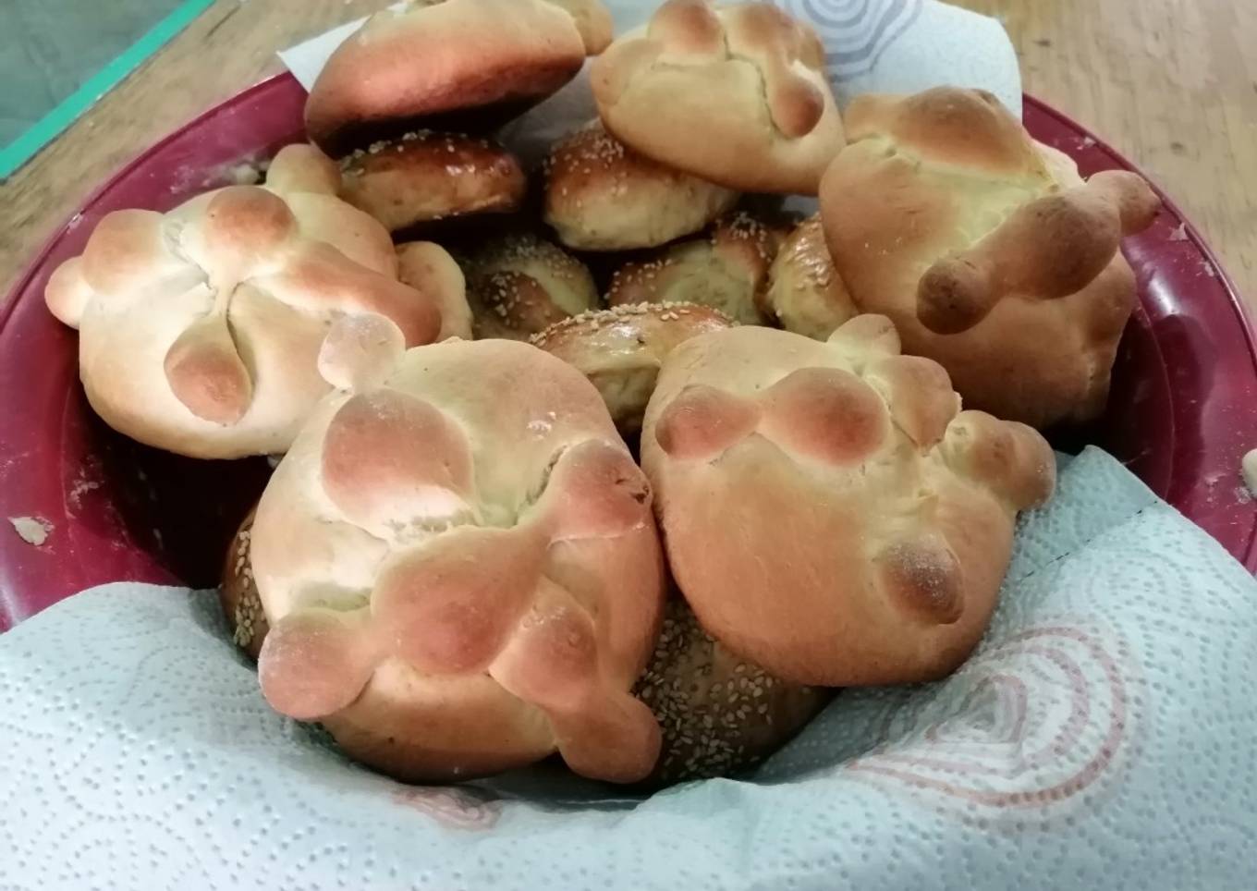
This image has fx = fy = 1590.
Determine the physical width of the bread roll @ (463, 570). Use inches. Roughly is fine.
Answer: 4 inches
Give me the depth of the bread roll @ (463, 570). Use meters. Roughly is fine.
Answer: 0.37 meters
